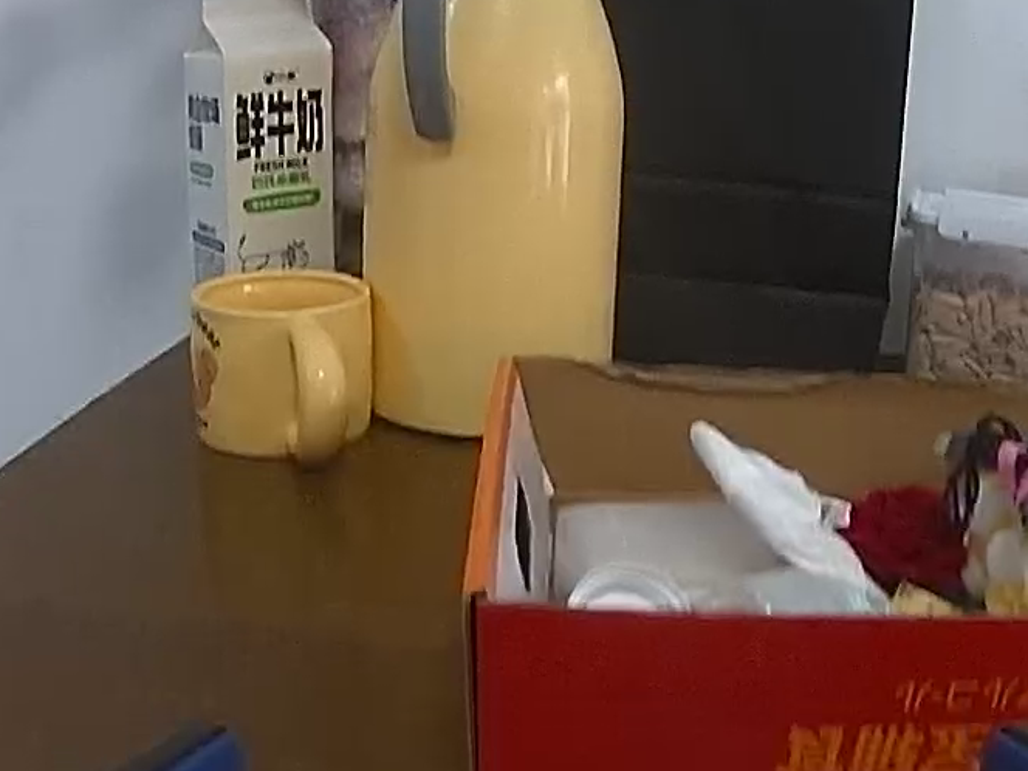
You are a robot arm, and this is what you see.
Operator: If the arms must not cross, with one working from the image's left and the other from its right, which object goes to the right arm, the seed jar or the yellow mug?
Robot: The seed jar.
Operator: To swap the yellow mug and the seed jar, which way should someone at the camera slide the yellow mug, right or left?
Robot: Right.
